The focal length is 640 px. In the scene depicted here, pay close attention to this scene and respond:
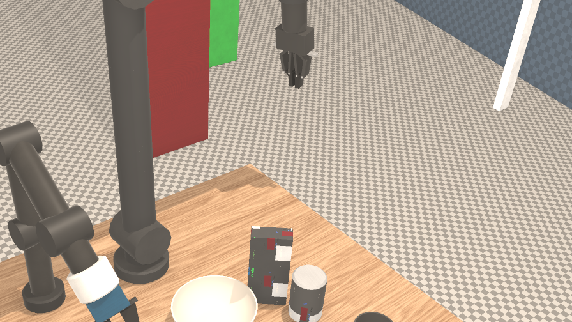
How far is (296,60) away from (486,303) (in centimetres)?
158.9

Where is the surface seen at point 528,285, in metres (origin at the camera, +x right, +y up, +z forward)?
(1.036, -0.532, 2.747)

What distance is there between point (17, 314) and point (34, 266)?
127 millimetres

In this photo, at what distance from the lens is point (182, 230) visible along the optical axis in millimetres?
1611

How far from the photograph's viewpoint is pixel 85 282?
1.062m

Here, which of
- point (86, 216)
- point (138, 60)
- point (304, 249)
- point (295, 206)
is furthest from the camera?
point (295, 206)

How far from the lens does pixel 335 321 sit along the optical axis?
1397 millimetres

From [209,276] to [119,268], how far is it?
20.7 centimetres

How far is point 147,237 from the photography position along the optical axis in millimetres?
1386

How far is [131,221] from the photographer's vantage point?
4.509ft

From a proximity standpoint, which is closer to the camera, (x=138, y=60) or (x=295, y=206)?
(x=138, y=60)

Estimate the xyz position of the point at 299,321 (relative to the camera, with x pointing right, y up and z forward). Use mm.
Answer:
(29, -343, 1377)

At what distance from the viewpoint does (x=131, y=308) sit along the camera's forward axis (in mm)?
1111

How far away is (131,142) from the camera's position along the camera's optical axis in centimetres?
126.4

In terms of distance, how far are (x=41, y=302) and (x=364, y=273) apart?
0.721 meters

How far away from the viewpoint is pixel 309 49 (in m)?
1.511

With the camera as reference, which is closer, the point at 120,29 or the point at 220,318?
the point at 120,29
